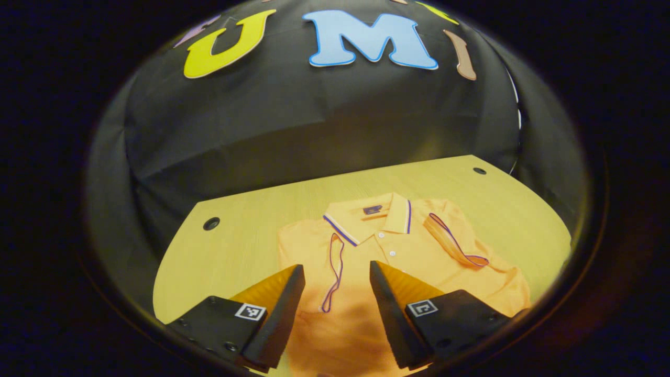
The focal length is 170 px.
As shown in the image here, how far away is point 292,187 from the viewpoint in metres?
0.48

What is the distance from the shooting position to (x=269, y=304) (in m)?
0.07

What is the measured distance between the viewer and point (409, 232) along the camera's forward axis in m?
0.28

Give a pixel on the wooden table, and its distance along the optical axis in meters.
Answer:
(235, 262), 0.251 meters

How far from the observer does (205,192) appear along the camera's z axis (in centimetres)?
46.6

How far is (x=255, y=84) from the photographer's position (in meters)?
0.33

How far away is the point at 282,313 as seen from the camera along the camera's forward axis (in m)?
0.07

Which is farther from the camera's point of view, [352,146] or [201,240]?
[352,146]

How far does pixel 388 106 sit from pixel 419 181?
267 millimetres

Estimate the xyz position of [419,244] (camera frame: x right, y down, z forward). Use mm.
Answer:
(148, 109, 250)

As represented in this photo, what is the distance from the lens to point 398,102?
41.4 centimetres

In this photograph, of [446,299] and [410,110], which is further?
[410,110]

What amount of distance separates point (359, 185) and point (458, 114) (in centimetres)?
50.8

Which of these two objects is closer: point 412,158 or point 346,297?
point 346,297

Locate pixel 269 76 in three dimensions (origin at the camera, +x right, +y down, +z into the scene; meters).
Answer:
(-0.172, -0.337, 0.323)

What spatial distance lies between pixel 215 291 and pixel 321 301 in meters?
0.20

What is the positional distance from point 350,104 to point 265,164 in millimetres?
311

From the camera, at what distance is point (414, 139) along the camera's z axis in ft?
1.62

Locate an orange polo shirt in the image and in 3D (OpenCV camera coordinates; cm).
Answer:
(403, 251), at (11.3, 11.8, 24.4)
